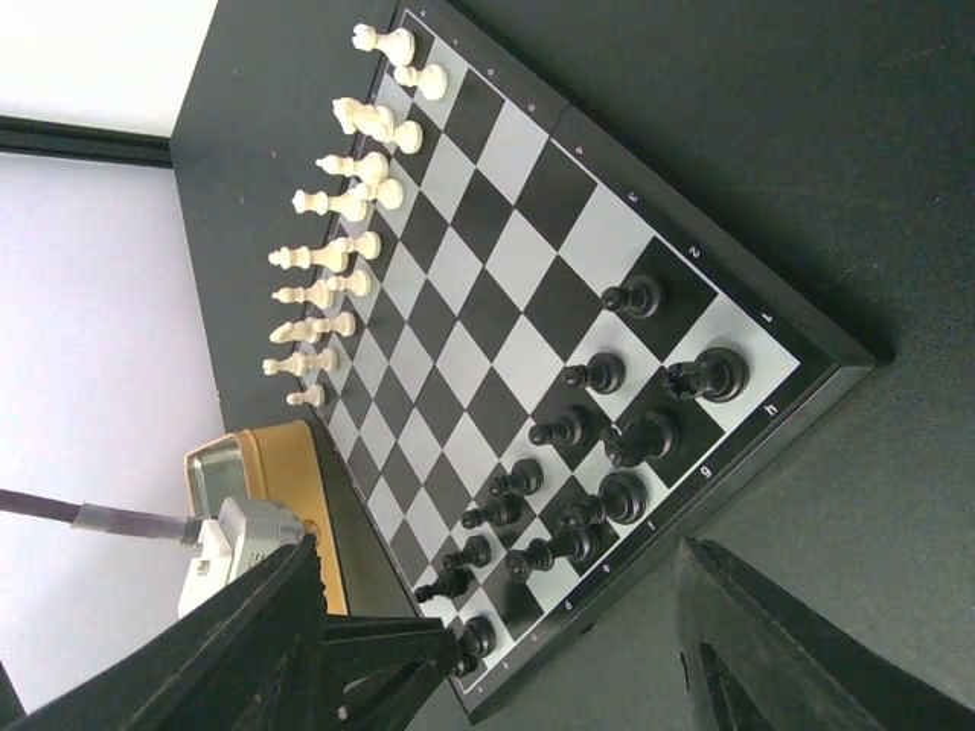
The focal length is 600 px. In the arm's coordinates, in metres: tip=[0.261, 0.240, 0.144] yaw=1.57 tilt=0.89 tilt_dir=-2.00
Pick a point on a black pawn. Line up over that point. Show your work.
Black pawn: at (604, 373)
Where the gripper would land: (825, 437)
Gap right in the picture ~ -0.067 m
Gap up in the picture ~ 0.016 m
Picture right, in the arm's axes = (cos(yaw), sin(yaw)) = (cos(1.57), sin(1.57)) = (0.001, 1.000)
Picture up, in the arm's axes = (-sin(yaw), cos(yaw)) = (-1.000, 0.001)
Move = gap right * picture right + gap up * picture up = -0.067 * (0.001, 1.000) + 0.016 * (-1.000, 0.001) = (-0.016, -0.067) m
New position = tip + move = (0.261, 0.240) + (-0.016, -0.067) = (0.245, 0.173) m
Length of the move = sqrt((-0.016)**2 + (-0.067)**2) = 0.069 m
Lined up before the move (within 0.02 m)? 0.069 >= 0.02, so no
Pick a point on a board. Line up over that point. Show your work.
Board: at (529, 212)
Where the gripper would land: (825, 437)
Gap right in the picture ~ -0.112 m
Gap up in the picture ~ 0.079 m
Picture right, in the arm's axes = (cos(yaw), sin(yaw)) = (cos(1.57), sin(1.57)) = (0.001, 1.000)
Picture up, in the arm's axes = (-sin(yaw), cos(yaw)) = (-1.000, 0.001)
Move = gap right * picture right + gap up * picture up = -0.112 * (0.001, 1.000) + 0.079 * (-1.000, 0.001) = (-0.079, -0.112) m
New position = tip + move = (0.261, 0.240) + (-0.079, -0.112) = (0.182, 0.128) m
Length of the move = sqrt((-0.079)**2 + (-0.112)**2) = 0.137 m
Lined up before the move (within 0.02 m)? 0.137 >= 0.02, so no
